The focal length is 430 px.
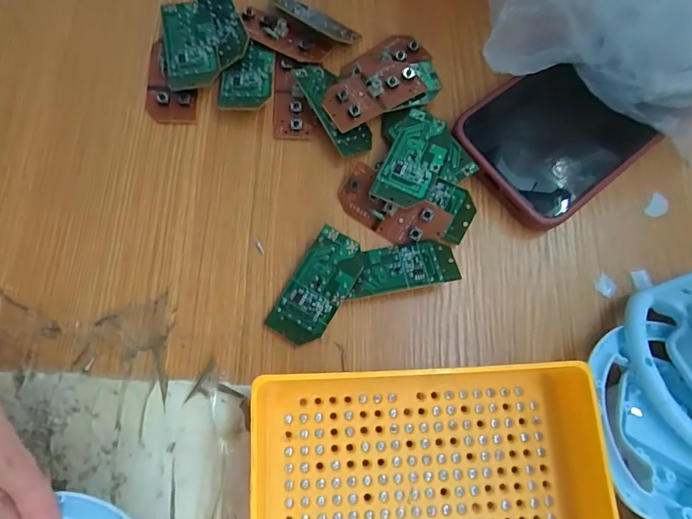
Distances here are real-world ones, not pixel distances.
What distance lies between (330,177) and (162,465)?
0.169m

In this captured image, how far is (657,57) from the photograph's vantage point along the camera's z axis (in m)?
0.223

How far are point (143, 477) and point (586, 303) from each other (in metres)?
0.245

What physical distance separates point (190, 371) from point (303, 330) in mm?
59

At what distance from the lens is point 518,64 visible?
225mm

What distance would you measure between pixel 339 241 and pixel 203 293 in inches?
2.98

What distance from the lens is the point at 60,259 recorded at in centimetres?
22.8

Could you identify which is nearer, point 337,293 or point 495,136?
point 337,293

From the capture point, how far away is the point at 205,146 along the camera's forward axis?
248 millimetres

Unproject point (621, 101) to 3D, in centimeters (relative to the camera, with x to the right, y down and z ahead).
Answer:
(15.3, -8.8, 24.2)

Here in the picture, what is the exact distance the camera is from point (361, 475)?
0.648 ft

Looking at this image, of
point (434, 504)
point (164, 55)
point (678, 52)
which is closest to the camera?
point (434, 504)

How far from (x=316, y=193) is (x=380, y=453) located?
139 millimetres

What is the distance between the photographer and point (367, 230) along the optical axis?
0.244m

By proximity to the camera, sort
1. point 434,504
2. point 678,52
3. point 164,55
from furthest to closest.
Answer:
point 164,55 > point 678,52 > point 434,504

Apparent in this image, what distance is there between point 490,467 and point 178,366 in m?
0.157

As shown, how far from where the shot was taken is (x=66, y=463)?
0.656 feet

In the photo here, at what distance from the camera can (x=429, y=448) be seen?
0.203m

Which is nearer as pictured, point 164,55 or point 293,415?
point 293,415

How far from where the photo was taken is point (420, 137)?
0.243 m

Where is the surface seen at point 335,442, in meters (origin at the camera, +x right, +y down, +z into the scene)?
(-0.005, 0.085, 0.201)

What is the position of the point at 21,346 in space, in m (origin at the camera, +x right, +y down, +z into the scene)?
(-0.159, 0.043, 0.213)

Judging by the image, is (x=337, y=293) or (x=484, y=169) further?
(x=484, y=169)
